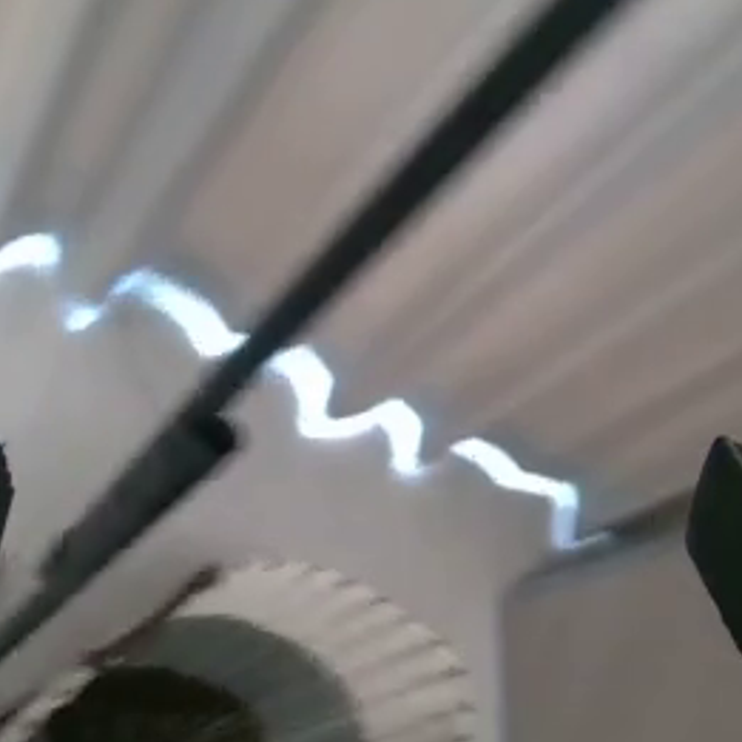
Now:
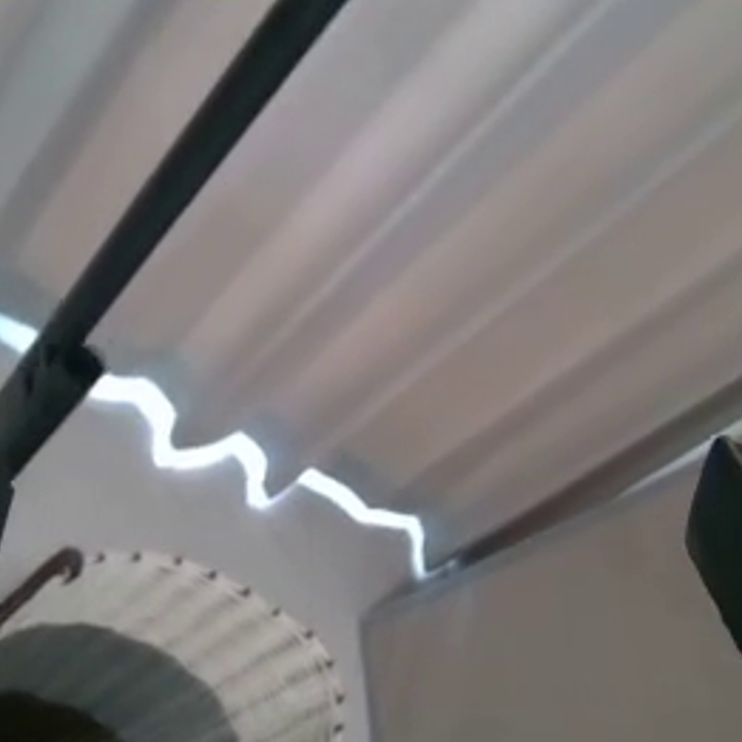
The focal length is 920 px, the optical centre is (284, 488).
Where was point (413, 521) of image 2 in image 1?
[566, 489]
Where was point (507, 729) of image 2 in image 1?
[643, 727]
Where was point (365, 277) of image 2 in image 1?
[529, 257]
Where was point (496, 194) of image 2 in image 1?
[677, 176]
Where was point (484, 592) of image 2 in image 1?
[632, 583]
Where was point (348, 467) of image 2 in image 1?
[503, 433]
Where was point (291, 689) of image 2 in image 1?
[418, 691]
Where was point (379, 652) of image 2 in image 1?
[518, 629]
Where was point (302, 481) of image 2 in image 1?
[454, 449]
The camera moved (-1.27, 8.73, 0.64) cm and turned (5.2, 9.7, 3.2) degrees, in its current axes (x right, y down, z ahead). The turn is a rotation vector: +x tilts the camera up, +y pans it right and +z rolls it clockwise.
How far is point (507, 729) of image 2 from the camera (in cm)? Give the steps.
Match in image 1: (643, 727)
Lens distortion: small
Corrected for the turn = (643, 727) rotated by (-5.2, -9.7, -3.2) degrees = (495, 788)
Parallax in y = 788 - 729 = 59 px
Pixels from centre = 788 - 488 = 300 px
Depth = (focal length * move down - pixels from centre * move ahead) / parallax = (920 * 8.73 - 300 * 0.64) / 59 = (8031.6 - 192) / 59 = 7839.6 / 59 = 132.9 cm
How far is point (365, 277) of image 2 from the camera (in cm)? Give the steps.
Match in image 1: (529, 257)
Lens distortion: small
Corrected for the turn = (529, 257) rotated by (-5.2, -9.7, -3.2) degrees = (355, 341)
Parallax in y = 341 - 277 = 64 px
Pixels from centre = 341 - 488 = -147 px
Depth = (focal length * move down - pixels from centre * move ahead) / parallax = (920 * 8.73 - (-147) * 0.64) / 64 = (8031.6 - (-94.08)) / 64 = 8125.68 / 64 = 127.0 cm
